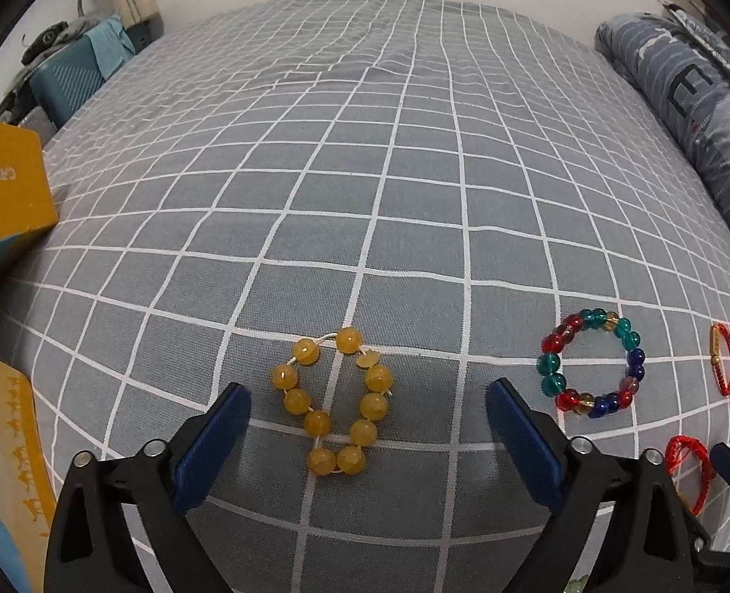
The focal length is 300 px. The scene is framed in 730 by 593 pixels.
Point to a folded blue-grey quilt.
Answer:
(701, 102)

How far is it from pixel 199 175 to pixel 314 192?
9.5cm

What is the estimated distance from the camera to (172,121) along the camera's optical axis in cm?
24.8

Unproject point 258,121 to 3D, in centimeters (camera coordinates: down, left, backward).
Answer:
(-15.5, 9.4, -22.1)

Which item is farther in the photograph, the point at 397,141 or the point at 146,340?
the point at 397,141

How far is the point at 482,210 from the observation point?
6.29 inches

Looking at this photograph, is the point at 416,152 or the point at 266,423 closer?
the point at 266,423

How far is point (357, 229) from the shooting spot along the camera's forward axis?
0.150 meters

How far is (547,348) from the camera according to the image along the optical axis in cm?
11.3

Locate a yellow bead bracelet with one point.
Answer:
(334,401)

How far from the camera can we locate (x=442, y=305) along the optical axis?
12.7 cm

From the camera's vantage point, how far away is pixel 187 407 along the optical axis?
0.101m

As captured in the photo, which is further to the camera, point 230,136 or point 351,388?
point 230,136

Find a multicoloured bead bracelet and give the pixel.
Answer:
[592,364]

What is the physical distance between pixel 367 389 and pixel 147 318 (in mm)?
114

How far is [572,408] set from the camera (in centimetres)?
9.8

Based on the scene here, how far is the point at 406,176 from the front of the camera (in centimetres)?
17.4

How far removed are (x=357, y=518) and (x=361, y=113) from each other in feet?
0.886

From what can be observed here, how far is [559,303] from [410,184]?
10.7cm

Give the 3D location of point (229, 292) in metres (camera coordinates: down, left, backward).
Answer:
(-0.002, 0.063, -0.130)
